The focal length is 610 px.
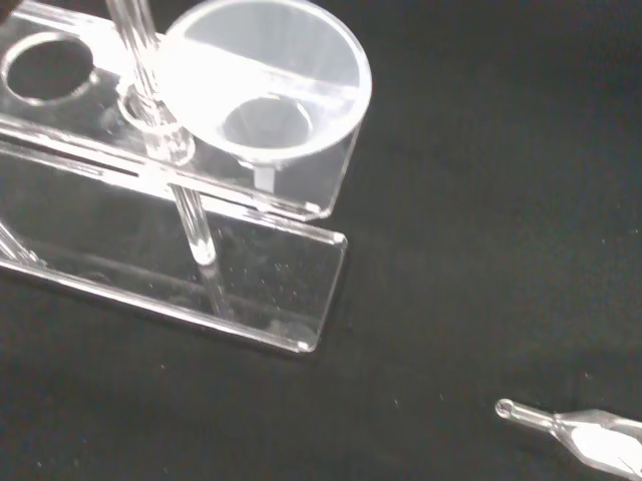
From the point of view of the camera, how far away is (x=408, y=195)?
0.495 m

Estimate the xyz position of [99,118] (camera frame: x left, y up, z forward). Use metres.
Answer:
(0.109, 0.060, 0.300)

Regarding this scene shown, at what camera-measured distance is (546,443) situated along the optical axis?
1.334 ft

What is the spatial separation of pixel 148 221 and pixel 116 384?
126 millimetres

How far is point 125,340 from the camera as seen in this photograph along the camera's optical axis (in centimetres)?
42.8

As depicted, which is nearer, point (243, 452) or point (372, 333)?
point (243, 452)

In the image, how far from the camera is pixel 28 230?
0.466m

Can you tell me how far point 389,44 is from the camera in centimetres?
57.2

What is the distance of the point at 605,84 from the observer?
1.835ft

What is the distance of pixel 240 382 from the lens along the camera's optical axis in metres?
0.417

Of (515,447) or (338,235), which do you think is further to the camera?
(338,235)

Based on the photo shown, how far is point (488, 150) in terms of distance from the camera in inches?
20.44

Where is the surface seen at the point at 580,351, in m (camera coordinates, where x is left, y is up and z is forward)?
(-0.182, -0.078, 0.439)

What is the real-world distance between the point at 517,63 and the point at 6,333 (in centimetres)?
47.8

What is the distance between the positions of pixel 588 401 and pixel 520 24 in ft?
1.179

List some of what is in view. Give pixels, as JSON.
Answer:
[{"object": "clear plastic funnel", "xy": [262, 82]}, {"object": "small clear spoon", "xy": [581, 437]}, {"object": "transparent funnel stand", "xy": [252, 292]}]

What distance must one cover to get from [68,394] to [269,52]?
0.871 feet

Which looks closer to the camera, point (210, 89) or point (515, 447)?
point (210, 89)
